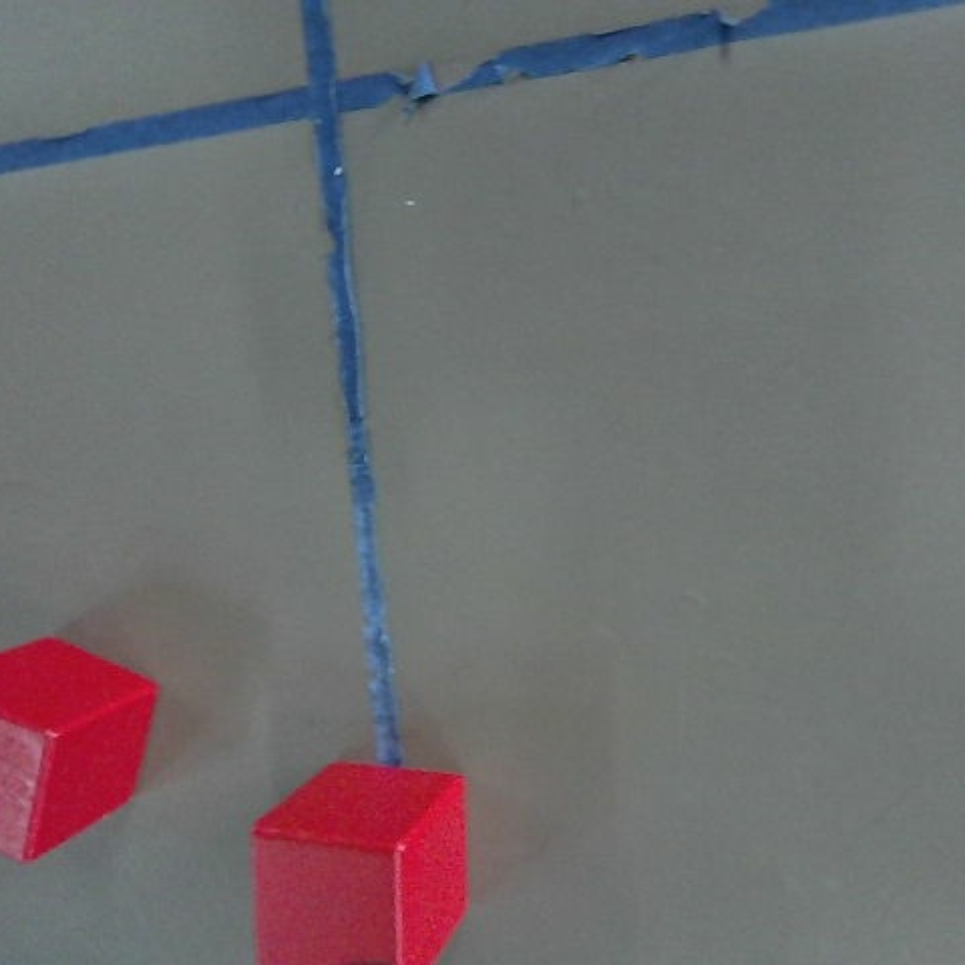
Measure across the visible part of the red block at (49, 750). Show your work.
Actual size ≈ 7.4 cm
Edges: (49, 640), (49, 849)
Apparent size = 849 − 640 = 209 px
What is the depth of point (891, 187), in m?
0.260
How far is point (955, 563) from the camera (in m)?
0.268
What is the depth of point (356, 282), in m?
0.302
